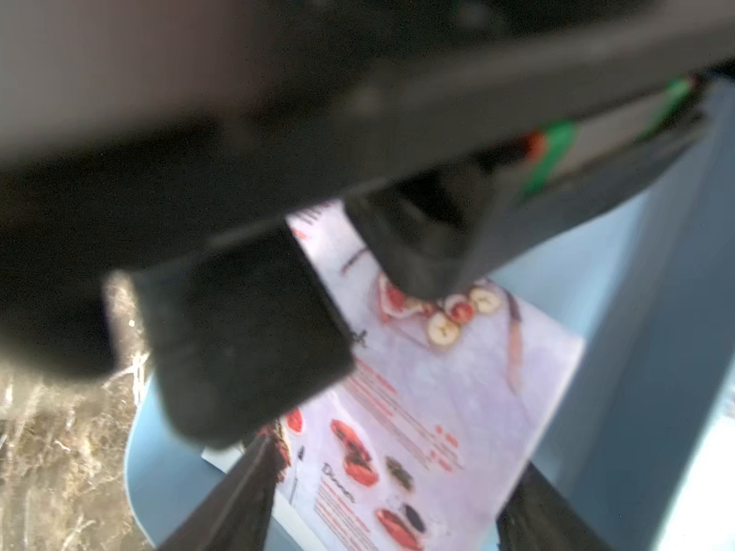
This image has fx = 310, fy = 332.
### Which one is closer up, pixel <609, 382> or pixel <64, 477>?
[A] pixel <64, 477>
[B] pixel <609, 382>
B

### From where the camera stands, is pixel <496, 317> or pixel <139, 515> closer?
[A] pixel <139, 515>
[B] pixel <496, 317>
B

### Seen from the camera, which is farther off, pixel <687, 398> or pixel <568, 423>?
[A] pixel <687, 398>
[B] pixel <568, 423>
B

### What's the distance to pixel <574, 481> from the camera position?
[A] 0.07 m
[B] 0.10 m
B

